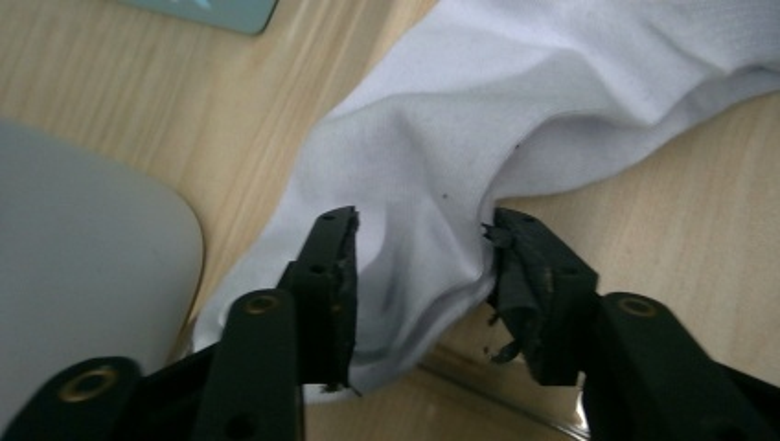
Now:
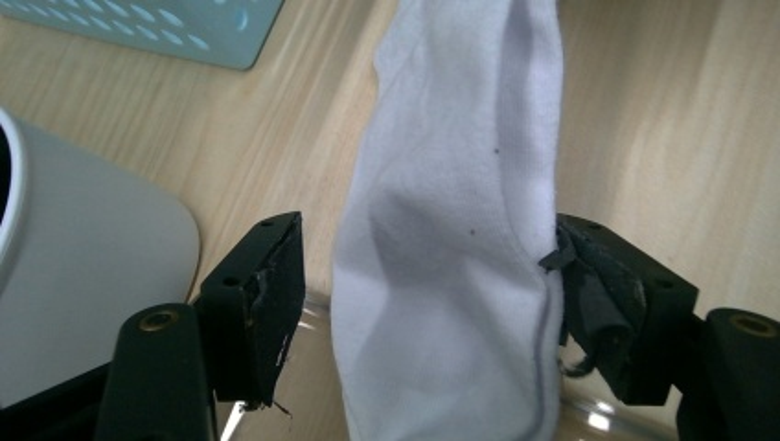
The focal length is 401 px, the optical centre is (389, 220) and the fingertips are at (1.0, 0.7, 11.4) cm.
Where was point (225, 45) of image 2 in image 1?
[230, 4]
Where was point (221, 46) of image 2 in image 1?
[226, 6]
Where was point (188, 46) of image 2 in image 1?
[186, 4]
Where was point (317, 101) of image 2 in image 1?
[343, 76]
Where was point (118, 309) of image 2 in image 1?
[110, 316]
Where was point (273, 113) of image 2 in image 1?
[289, 88]
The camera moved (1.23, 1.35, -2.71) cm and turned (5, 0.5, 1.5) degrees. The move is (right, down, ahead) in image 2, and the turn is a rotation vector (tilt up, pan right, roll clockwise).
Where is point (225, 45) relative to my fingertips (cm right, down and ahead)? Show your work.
Same point in image 1: (230, 4)
Lens distortion: small
Without the rotation = (230, 4) rotated by (-5, -0.5, -1.5) degrees = (228, 51)
Shift in y = 51 − 45 = 6 px, too small to triangulate
Depth by eye ≈ 16.9 cm
Right of the camera ≈ -7.0 cm
Down from the camera ≈ -7.5 cm
From the fingertips = (right, down, depth) − fingertips = (-7.0, -7.5, 16.9) − (1.0, 0.7, 11.4) = (-8.0, -8.2, 5.5) cm
Would the fingertips close on that exact spot? no
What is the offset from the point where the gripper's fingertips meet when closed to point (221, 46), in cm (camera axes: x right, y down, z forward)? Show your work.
Same point in image 1: (226, 6)
Lens distortion: small
Without the rotation = (226, 6) rotated by (-5, -0.5, -1.5) degrees = (224, 53)
Shift in y = 53 − 46 = 7 px, too small to triangulate
Depth by eye ≈ 16.9 cm
Right of the camera = (x − centre x) × depth ÷ focal length = (221 − 389) × 16.9 ÷ 401 = -7.1 cm
Down from the camera = (y − centre y) × depth ÷ focal length = (46 − 220) × 16.9 ÷ 401 = -7.3 cm
From the fingertips = (right, down, depth) − fingertips = (-7.1, -7.3, 16.9) − (1.0, 0.7, 11.4) = (-8.1, -8.0, 5.5) cm
Would the fingertips close on that exact spot? no
